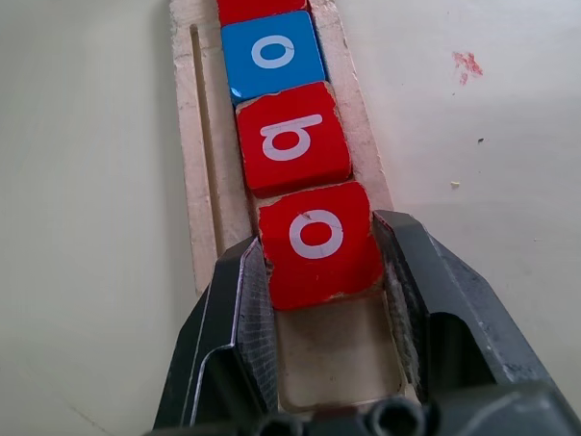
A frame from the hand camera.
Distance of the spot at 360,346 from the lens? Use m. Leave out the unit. 0.101
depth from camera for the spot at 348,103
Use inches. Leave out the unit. 4.7
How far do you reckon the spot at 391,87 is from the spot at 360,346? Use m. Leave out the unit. 0.083
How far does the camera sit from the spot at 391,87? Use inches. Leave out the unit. 5.0
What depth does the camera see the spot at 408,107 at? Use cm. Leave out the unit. 12.4
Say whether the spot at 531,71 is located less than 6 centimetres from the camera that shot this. Nope
